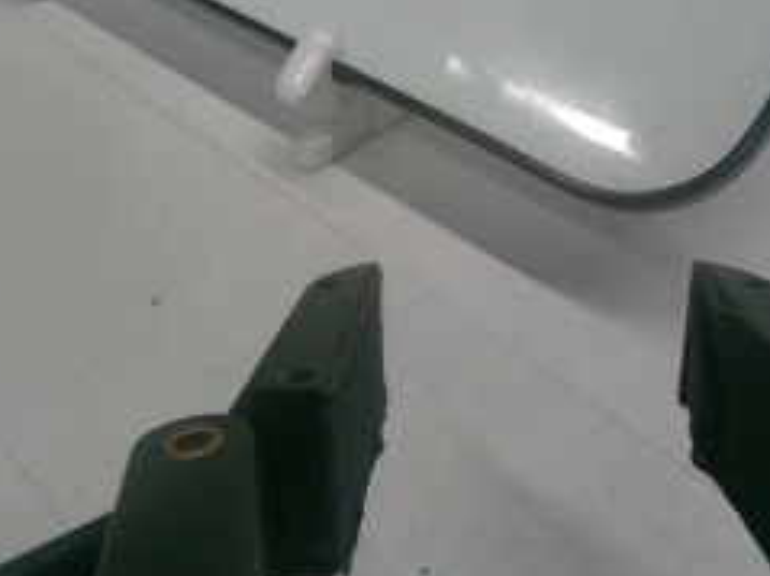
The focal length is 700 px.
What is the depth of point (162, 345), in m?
0.171
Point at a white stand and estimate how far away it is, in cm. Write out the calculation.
Location: (352, 114)
Endpoints: (296, 45), (352, 142)
Size in pixels = √((352 - 296)² + (142 - 45)²) = 112 px
Real size ≈ 3.3 cm
Depth = focal length · real size / size in pixels = 700 · 3.3 / 112 = 20.6 cm
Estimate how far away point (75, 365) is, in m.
0.167
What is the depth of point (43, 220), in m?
0.200
